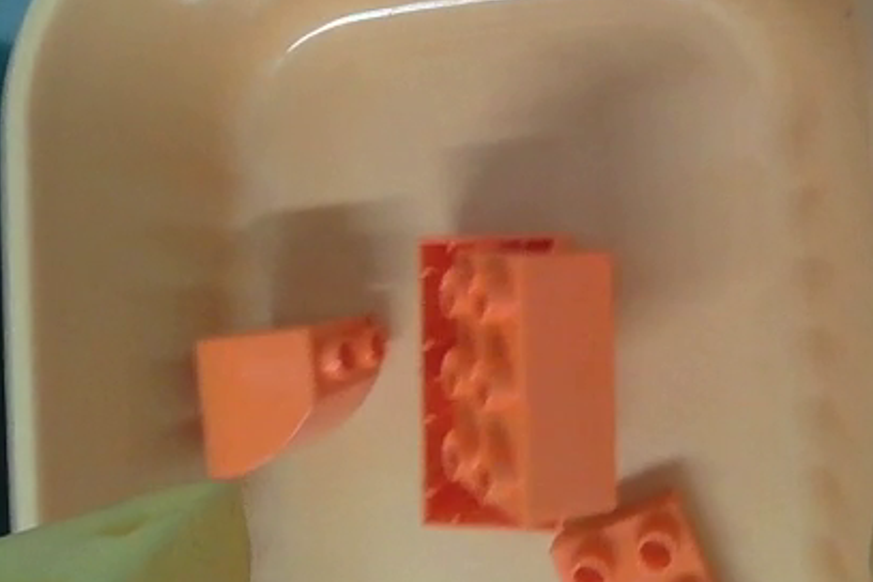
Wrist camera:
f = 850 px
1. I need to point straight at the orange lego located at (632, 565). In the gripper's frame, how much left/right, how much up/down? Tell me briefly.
It's 0.017 m right and 0.083 m down.
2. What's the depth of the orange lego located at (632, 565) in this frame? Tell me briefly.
Maybe 0.189 m.
